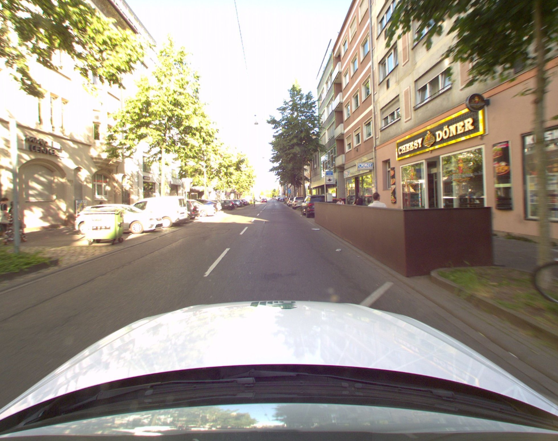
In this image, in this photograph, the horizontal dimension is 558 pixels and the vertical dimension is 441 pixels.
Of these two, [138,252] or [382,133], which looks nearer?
[138,252]

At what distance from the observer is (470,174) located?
9.57m

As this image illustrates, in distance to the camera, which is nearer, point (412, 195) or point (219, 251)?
point (219, 251)

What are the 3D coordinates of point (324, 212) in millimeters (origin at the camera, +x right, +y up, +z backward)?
(2202, 415, -13832)

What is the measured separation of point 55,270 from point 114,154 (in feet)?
40.6

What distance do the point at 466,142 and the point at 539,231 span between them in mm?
7246

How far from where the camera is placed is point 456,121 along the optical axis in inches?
393

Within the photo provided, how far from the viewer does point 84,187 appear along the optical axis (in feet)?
58.3

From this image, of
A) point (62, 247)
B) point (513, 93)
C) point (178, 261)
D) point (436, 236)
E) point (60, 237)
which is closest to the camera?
point (513, 93)

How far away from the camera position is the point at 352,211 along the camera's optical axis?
8.76 meters

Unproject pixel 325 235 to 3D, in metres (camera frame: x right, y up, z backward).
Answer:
(1.83, -0.55, -11.20)

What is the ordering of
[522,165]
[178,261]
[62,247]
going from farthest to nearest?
[62,247]
[522,165]
[178,261]

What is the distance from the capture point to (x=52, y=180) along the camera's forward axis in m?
15.4

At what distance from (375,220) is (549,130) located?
189 inches

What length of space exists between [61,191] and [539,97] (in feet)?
67.4

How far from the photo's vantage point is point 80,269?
6508 millimetres

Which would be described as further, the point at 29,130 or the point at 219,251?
the point at 29,130

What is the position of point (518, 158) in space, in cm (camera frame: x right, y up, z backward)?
(658, 171, -775)

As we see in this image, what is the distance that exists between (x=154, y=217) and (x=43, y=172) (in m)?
7.62

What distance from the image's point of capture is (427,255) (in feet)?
17.6

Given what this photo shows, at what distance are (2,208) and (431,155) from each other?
17620 millimetres

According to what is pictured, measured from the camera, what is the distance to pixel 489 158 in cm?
875

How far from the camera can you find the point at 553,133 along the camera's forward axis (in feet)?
22.3
